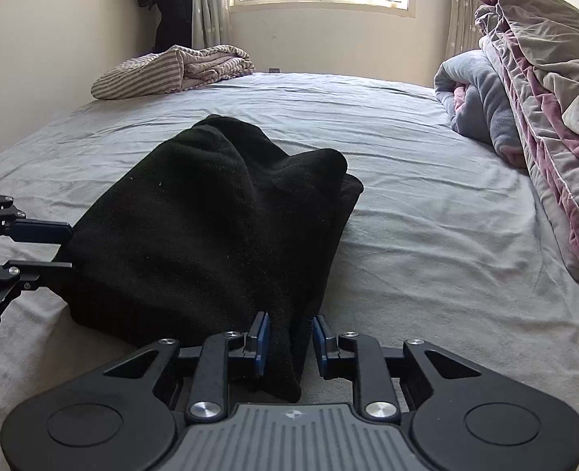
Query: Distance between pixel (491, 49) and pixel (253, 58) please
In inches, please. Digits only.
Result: 80.1
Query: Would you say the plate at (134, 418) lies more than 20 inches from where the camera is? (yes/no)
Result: Not in this picture
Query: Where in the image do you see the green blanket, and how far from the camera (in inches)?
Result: Not in the image
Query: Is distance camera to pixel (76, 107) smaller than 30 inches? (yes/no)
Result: No
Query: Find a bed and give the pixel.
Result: (434, 248)
